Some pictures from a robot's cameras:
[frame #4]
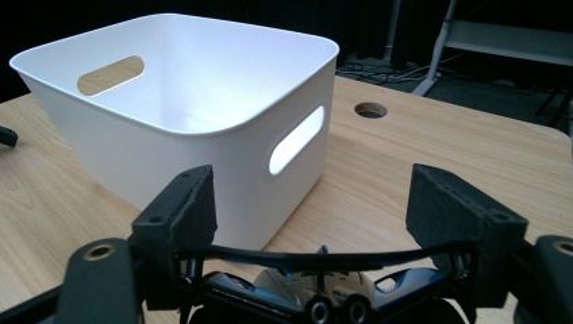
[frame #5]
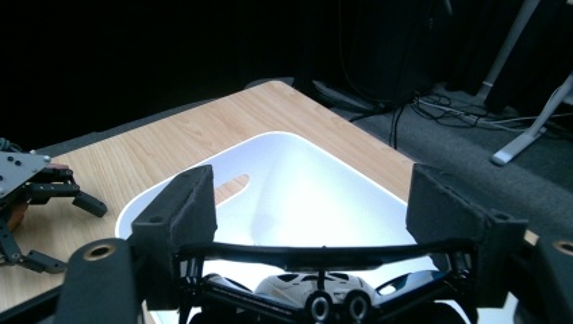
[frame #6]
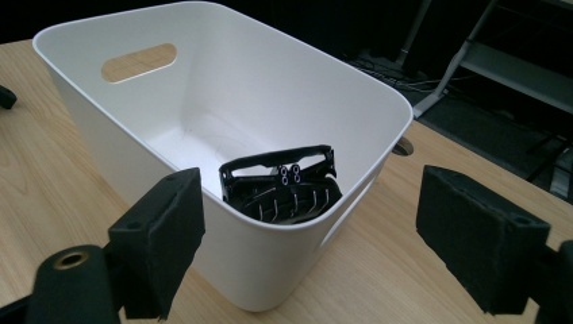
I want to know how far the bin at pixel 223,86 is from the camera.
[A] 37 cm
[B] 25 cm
A

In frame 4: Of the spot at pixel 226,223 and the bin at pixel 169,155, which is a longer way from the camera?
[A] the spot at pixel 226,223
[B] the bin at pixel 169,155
A

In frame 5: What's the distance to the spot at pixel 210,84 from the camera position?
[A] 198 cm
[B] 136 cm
B

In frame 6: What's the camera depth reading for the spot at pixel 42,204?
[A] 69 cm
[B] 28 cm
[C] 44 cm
B

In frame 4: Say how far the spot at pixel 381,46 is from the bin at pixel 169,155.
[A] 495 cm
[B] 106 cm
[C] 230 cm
C

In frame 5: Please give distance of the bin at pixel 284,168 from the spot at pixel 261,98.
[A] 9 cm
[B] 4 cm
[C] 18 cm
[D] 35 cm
D

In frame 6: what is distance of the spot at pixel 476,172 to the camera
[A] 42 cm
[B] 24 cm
A

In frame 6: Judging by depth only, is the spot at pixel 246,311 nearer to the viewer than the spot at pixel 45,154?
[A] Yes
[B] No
A

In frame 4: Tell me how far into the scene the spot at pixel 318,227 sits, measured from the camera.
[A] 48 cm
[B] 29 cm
B

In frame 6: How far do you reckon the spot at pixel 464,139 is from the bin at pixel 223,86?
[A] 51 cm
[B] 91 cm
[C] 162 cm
C

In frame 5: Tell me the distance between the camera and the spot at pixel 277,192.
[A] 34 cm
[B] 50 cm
A

